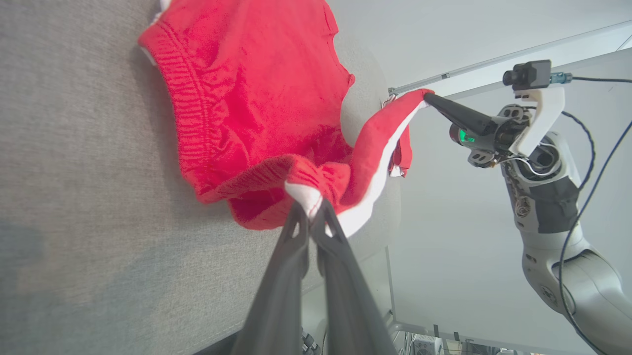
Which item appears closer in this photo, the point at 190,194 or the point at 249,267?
the point at 190,194

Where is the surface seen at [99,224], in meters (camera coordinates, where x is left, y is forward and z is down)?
(0.114, 0.126, 0.020)

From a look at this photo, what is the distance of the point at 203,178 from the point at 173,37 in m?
0.090

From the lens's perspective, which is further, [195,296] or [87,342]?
[195,296]

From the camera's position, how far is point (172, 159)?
160 millimetres

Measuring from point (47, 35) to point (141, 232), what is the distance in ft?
0.360

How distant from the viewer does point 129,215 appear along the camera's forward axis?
0.138 metres

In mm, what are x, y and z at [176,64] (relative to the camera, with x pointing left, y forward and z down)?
(87, 151, -77)

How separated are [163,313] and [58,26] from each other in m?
0.171

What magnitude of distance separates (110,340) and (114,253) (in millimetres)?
49

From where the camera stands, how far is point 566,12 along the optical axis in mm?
799

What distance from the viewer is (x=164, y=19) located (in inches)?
5.85

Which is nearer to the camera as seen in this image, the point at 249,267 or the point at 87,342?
the point at 87,342

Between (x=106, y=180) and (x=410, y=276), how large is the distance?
1.289m

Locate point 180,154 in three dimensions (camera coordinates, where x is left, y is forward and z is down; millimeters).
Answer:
(86, 155, -21)

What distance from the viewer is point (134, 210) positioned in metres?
0.140

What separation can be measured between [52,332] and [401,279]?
1.282 meters

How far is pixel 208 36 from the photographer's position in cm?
16.6

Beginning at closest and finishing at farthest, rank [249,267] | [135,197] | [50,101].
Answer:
[50,101] < [135,197] < [249,267]

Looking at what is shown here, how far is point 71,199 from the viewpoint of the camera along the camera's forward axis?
0.379 ft

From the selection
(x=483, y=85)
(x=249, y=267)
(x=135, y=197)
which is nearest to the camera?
(x=135, y=197)

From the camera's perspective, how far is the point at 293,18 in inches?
10.19

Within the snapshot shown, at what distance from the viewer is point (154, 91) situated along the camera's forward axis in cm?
15.2
